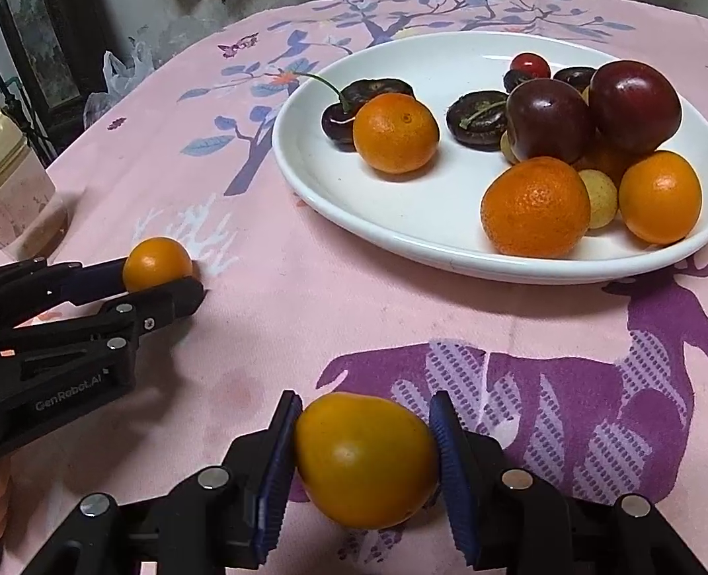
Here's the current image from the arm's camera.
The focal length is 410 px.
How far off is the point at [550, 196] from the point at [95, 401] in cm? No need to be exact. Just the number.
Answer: 17
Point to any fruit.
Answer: [158, 263]
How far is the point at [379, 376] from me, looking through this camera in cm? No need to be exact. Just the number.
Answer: 14
